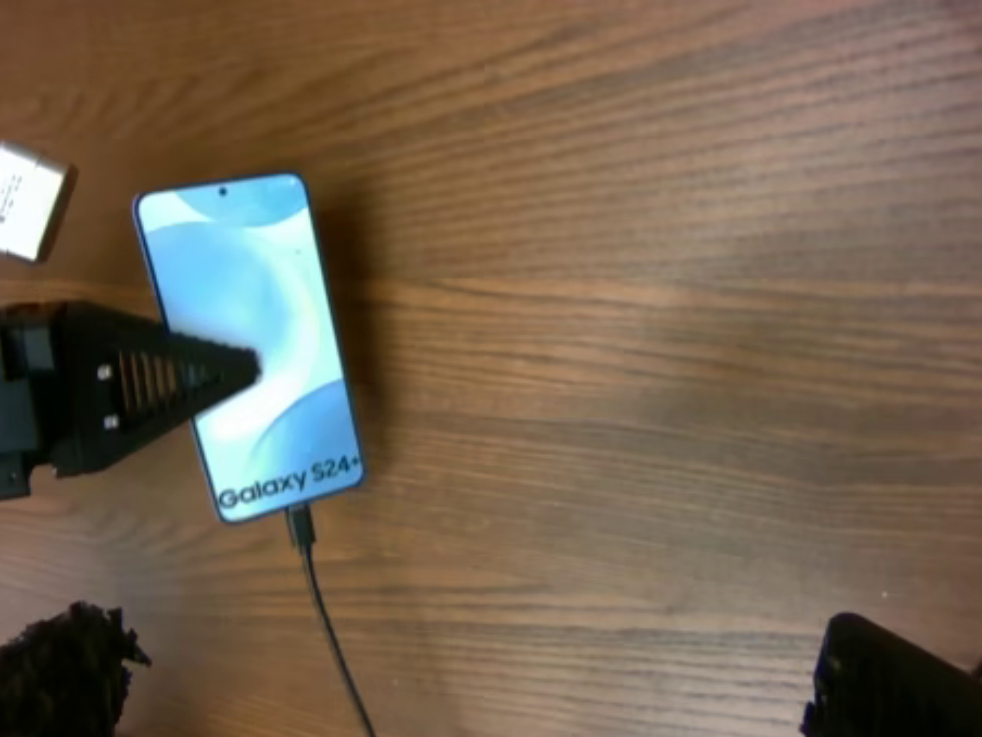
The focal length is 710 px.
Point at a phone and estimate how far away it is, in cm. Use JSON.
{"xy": [227, 231], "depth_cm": 31.3}
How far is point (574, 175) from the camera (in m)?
0.342
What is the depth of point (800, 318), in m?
0.315
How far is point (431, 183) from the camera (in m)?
0.370
